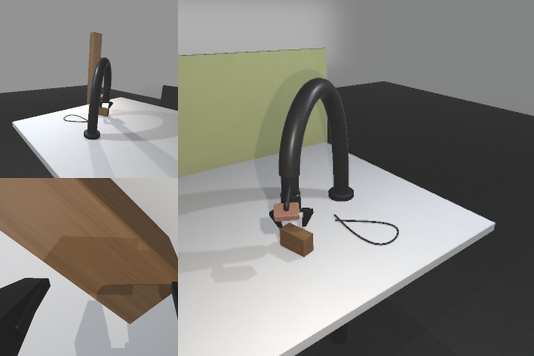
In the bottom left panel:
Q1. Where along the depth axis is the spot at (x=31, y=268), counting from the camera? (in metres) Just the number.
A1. 0.168

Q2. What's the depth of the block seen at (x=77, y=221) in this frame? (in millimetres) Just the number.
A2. 76

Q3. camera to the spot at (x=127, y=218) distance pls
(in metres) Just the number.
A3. 0.079

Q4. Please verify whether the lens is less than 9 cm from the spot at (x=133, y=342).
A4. No.

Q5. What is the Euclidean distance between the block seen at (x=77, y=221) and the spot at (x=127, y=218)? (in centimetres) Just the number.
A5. 2.1

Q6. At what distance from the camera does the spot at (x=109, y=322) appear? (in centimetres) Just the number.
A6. 18.2

